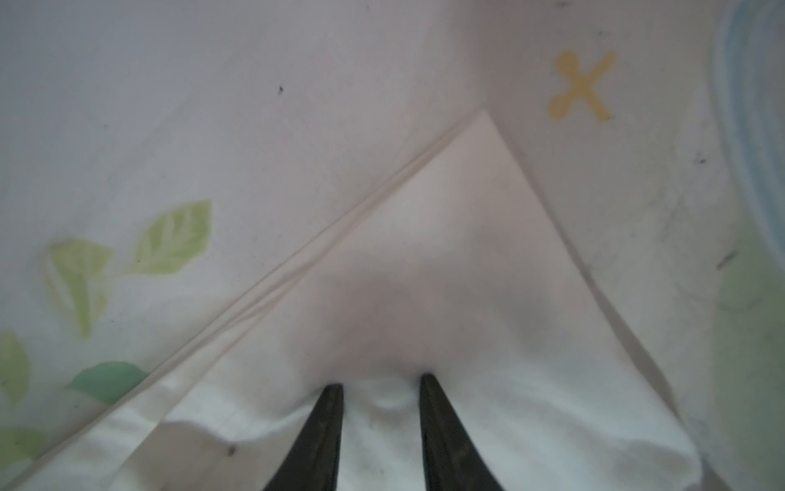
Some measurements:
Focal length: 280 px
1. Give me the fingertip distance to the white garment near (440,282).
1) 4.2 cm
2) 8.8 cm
1
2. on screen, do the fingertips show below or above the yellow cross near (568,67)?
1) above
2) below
2
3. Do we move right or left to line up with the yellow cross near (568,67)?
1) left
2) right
2
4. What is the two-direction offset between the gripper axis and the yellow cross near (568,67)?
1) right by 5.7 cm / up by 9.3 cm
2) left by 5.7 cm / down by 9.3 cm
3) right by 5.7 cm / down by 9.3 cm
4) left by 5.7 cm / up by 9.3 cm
1
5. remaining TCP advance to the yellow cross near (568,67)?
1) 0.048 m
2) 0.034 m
2
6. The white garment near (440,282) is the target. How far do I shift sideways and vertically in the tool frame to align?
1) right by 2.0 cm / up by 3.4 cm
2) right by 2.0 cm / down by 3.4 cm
1
